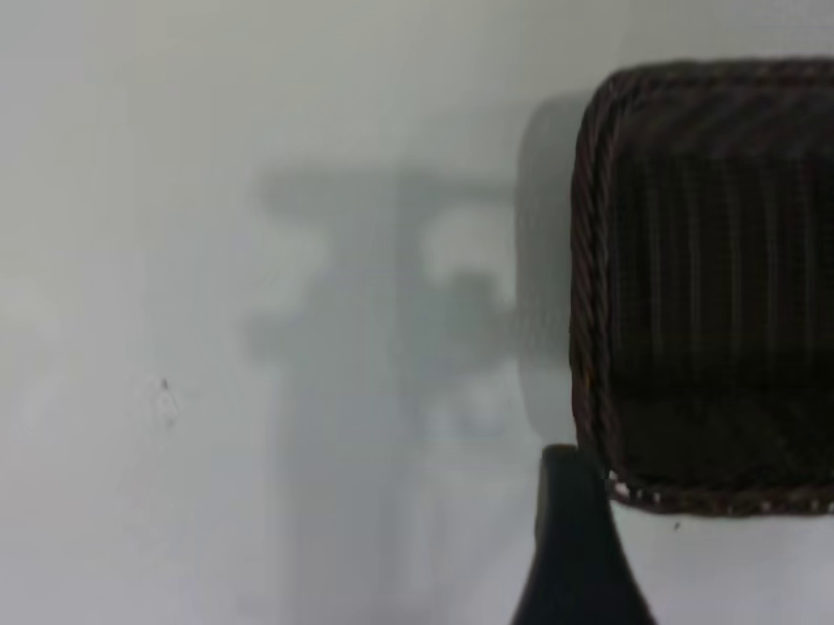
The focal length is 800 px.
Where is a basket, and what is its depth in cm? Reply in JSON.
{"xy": [704, 261], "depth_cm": 42.4}
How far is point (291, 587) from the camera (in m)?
0.435
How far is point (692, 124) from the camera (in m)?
0.403
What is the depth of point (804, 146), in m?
0.413
